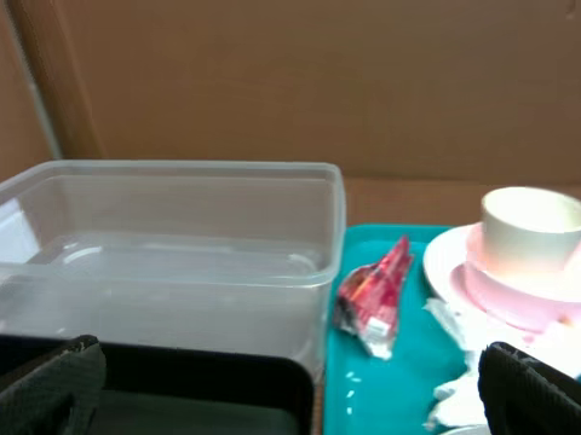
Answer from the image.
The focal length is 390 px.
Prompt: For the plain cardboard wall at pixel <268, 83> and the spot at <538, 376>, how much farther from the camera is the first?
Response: About 49.5 cm.

